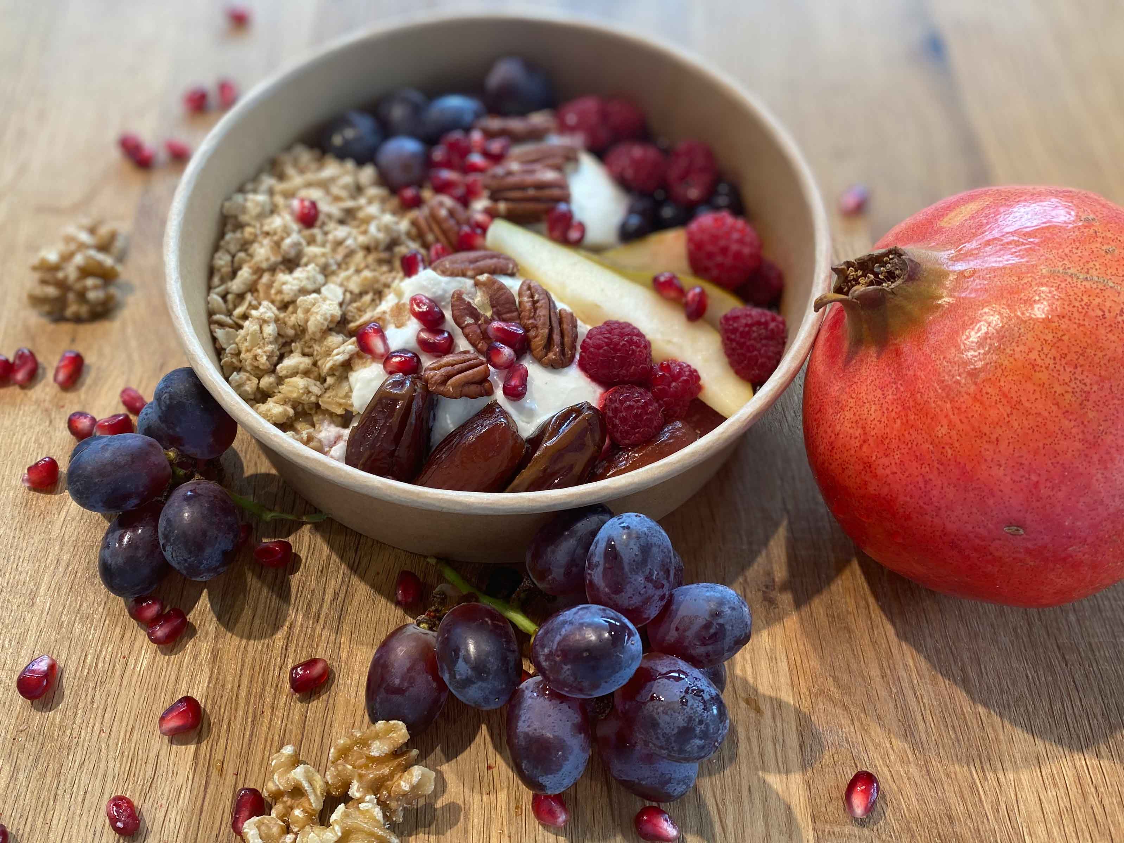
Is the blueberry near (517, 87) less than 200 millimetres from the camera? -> No.
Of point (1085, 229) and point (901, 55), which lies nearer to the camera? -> Point (1085, 229).
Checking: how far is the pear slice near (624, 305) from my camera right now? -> Approx. 295 millimetres.
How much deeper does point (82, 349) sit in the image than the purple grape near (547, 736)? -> Approx. 75 millimetres.
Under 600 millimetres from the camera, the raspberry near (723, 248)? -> Yes.
